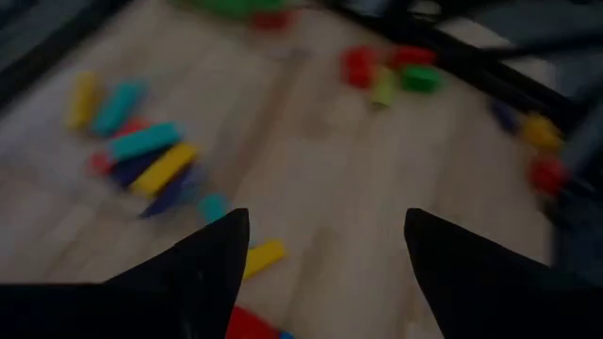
Moving the chunky yellow block at pixel [87, 94] which way, left or right, would make it less off-centre in the picture?
right

An arm moving in from the image's right side grabs the first object it reaches horizontally. Which is it, the chunky yellow block at pixel [87, 94] or the chunky red block at pixel [409, 55]?
the chunky red block

Imagine walking toward the camera from a point far beyond both objects along its line of sight. Which would you reach first, the chunky red block at pixel [409, 55] or the chunky yellow block at pixel [87, 94]?
the chunky red block

Which way, right or left, should you tell someone standing behind the camera and facing the same way to turn so the chunky red block at pixel [409, 55] is straight ahead?
right

